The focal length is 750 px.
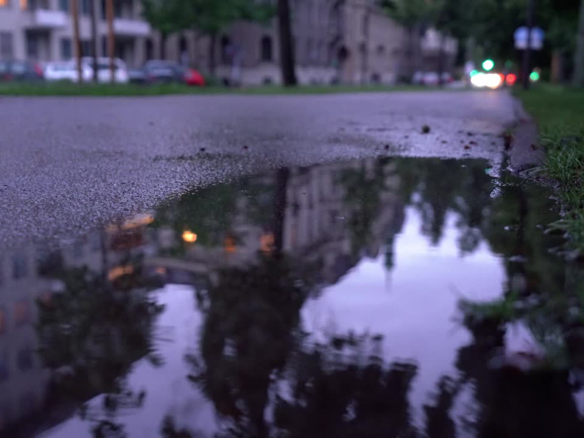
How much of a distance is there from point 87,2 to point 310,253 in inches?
2090

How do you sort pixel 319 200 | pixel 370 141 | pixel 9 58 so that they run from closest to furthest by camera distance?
pixel 319 200 < pixel 370 141 < pixel 9 58

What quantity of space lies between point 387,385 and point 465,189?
328 cm

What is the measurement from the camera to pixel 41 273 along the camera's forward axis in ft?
9.98

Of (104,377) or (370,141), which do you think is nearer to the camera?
(104,377)

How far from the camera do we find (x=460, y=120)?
12849 millimetres

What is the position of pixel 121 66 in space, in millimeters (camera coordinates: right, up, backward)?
(-9387, 8417, -41092)

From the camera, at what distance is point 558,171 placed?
17.8 feet

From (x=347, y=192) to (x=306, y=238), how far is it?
146 centimetres

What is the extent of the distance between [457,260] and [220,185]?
236 centimetres

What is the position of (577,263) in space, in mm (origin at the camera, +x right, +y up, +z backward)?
(1173, -184, -3131)

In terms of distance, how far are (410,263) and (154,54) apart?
192 feet

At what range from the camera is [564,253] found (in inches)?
130

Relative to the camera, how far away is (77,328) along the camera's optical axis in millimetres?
2499

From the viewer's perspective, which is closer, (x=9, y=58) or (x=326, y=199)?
(x=326, y=199)

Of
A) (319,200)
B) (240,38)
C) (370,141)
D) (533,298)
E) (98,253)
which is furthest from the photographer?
(240,38)

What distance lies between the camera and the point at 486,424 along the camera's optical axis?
1960 mm

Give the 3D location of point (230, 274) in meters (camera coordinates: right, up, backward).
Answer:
(-0.25, -0.23, -3.08)

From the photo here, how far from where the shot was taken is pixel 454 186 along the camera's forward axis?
5.35 meters

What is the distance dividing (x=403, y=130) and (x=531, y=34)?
26.2 meters

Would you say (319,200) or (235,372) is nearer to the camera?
(235,372)

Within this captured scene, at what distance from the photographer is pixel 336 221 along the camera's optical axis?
13.4ft

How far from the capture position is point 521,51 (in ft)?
185
